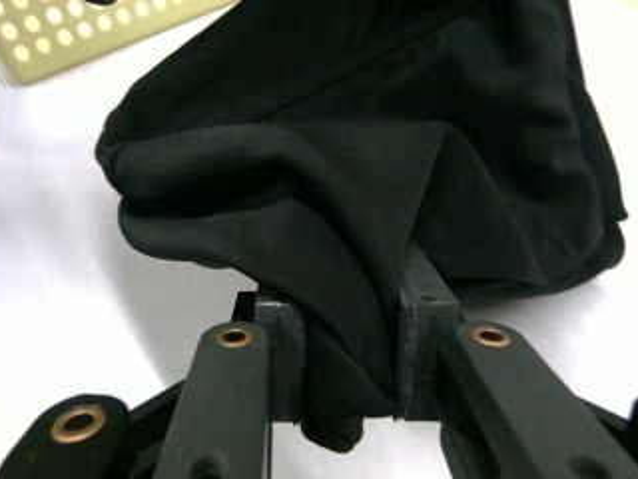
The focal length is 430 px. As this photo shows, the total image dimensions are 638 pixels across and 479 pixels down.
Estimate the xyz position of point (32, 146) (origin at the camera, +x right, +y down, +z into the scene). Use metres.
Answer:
(-0.178, -0.058, 0.260)

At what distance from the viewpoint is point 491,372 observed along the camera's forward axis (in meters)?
0.062

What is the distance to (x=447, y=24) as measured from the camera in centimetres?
15.1

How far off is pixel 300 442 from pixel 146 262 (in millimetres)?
111

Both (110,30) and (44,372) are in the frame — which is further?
(110,30)

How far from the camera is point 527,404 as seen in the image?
0.056m

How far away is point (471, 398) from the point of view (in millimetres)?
62

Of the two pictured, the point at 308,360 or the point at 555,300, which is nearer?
the point at 308,360

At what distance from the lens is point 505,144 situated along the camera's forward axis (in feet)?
0.454

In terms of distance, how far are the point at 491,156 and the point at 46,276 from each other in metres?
0.202

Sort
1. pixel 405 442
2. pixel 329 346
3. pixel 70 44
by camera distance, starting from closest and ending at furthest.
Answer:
pixel 329 346 < pixel 405 442 < pixel 70 44

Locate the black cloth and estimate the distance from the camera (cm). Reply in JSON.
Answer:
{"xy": [347, 200], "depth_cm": 8.6}

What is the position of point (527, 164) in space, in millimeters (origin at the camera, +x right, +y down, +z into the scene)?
(64, -23, 135)

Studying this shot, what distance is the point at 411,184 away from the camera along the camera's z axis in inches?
3.70

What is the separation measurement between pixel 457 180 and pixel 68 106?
274 mm

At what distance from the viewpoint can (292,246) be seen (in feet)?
0.276

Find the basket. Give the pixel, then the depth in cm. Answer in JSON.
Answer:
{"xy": [80, 30], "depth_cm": 29.8}

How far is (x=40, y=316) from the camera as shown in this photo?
190 millimetres

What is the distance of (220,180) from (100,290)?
0.138 meters
